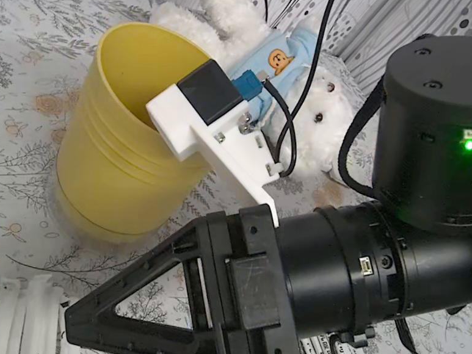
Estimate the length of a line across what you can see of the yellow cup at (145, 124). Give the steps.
Real span ≈ 16.4 cm
Endpoints: (103, 239), (179, 36)
Span in the image = √((179 − 103)² + (239 − 36)²) = 217 px
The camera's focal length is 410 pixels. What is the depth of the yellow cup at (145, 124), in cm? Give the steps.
Distance = focal length × real span ÷ span in the image = 410 × 16.4 ÷ 217 = 31.0 cm
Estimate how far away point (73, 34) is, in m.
0.507
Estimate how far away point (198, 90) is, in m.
0.220
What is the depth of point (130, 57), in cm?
33.3
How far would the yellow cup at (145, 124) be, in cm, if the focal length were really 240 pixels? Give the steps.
Distance = focal length × real span ÷ span in the image = 240 × 16.4 ÷ 217 = 18.1 cm
